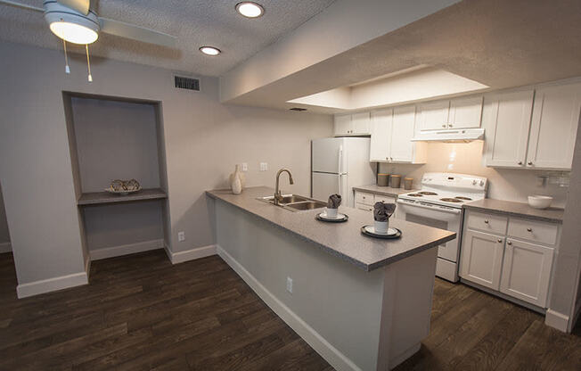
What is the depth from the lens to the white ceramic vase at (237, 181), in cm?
321.3
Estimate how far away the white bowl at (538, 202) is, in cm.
243.0
